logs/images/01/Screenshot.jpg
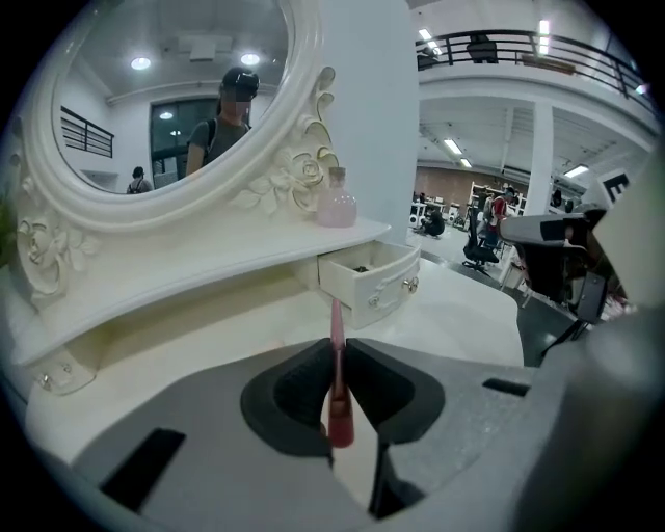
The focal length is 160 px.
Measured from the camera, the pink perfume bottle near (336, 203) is 10.4 inches away.
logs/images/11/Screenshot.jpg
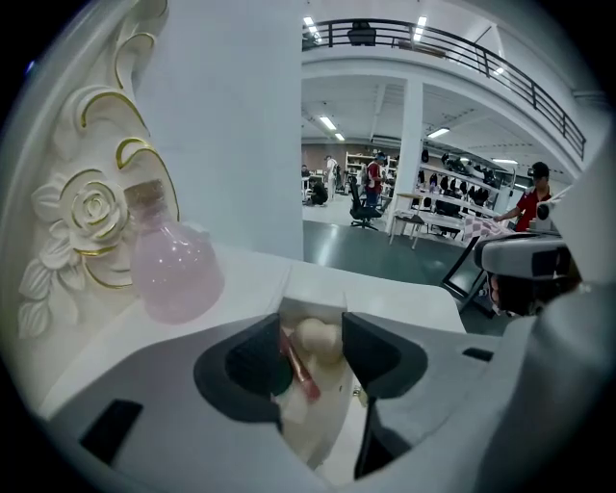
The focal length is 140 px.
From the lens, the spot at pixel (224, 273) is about 5.5 inches away.
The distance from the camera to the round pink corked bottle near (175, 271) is 3.3 inches.
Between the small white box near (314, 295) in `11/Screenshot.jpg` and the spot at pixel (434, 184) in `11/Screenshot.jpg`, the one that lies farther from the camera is the spot at pixel (434, 184) in `11/Screenshot.jpg`.
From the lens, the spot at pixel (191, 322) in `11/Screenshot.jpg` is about 3.5 inches away.
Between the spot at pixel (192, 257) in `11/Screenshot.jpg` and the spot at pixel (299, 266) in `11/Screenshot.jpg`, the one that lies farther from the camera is the spot at pixel (299, 266) in `11/Screenshot.jpg`.
